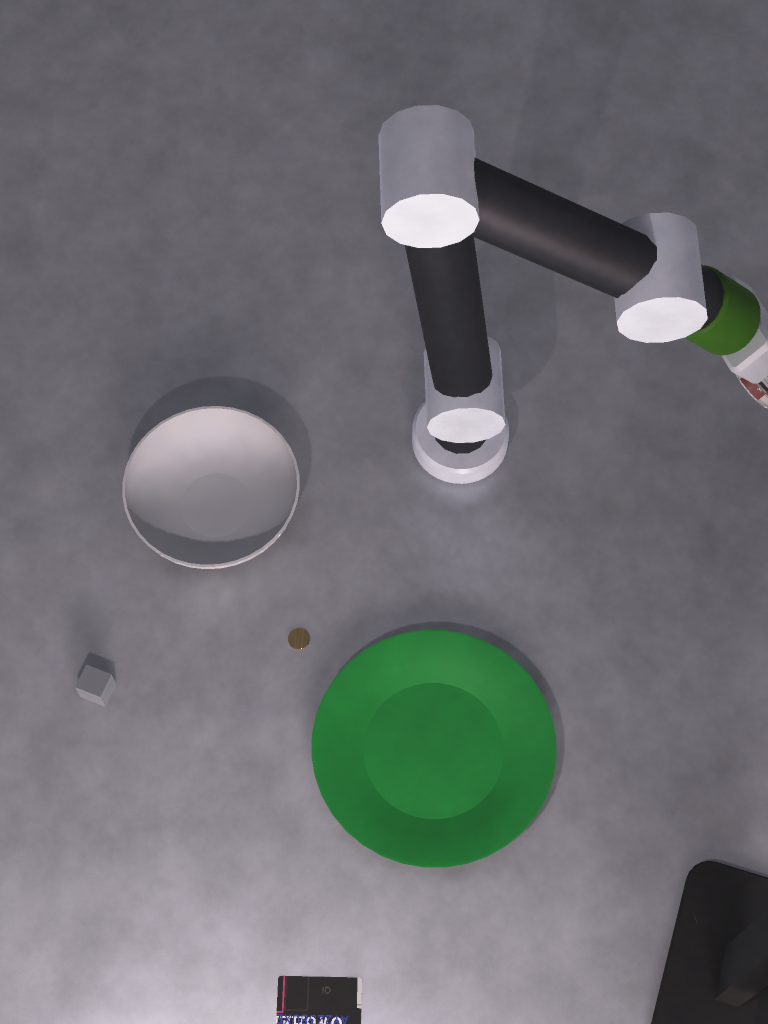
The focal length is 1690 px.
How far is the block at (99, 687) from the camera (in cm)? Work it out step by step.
Physical span ~ 3.8 cm
Edges: (79, 679), (111, 692)
Span in the image = sqrt((111 - 79)**2 + (692 - 679)**2) = 35 px
Distance = focal length * physical span / span in the image = 1690 * 3.8 / 35 = 183.5 cm
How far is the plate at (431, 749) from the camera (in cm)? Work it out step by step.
Physical span ~ 26.0 cm
Edges: (312, 749), (555, 749)
Span in the image = 555 - 312 = 243 px
Distance = focal length * physical span / span in the image = 1690 * 26.0 / 243 = 180.8 cm
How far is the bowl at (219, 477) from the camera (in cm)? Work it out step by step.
Physical span ~ 19.5 cm
Edges: (150, 547), (271, 426)
Span in the image = sqrt((271 - 150)**2 + (547 - 426)**2) = 171 px
Distance = focal length * physical span / span in the image = 1690 * 19.5 / 171 = 192.7 cm
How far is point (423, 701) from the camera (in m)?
1.845
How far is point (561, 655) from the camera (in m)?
1.870
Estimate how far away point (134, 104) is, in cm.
217.3
